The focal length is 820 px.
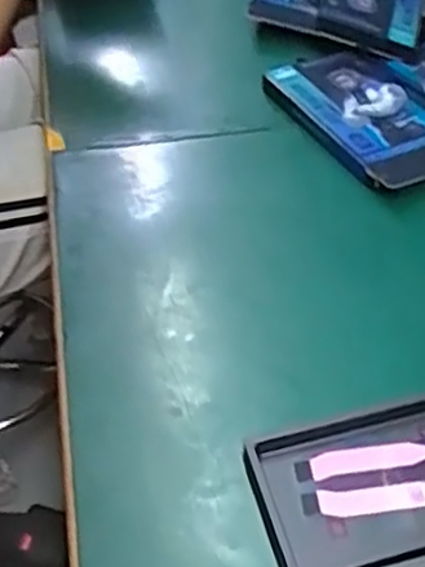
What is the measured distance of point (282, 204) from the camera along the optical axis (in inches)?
24.63

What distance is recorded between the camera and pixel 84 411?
0.48m

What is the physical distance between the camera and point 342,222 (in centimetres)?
62.4

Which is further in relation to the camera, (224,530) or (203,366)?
(203,366)

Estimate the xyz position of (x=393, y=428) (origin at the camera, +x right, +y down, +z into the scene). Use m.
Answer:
(0.104, 0.083, 0.457)

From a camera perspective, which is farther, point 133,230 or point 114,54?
point 114,54

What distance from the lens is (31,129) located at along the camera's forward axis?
3.105ft

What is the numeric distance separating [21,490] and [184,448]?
0.82 m

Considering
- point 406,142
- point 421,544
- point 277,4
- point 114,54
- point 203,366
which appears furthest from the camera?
point 114,54

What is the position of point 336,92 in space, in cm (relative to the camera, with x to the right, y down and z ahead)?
(10.7, -16.3, 70.0)

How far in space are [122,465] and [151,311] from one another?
0.380ft

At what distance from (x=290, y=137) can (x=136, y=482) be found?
325 millimetres

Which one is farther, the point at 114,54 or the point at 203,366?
the point at 114,54

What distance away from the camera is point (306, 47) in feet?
2.42

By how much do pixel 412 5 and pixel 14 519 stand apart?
0.88m

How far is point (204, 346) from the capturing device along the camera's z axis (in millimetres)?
511

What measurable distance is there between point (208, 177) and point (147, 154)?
0.06 m

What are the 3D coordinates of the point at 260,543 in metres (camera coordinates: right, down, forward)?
(0.025, 0.134, 0.416)

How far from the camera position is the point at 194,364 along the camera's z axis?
502 millimetres

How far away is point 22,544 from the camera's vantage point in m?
1.15

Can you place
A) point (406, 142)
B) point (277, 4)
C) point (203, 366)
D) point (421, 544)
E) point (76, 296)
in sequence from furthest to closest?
point (277, 4) > point (406, 142) > point (76, 296) > point (203, 366) > point (421, 544)

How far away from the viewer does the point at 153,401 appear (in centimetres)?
47.9

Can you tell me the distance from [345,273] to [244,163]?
118 millimetres
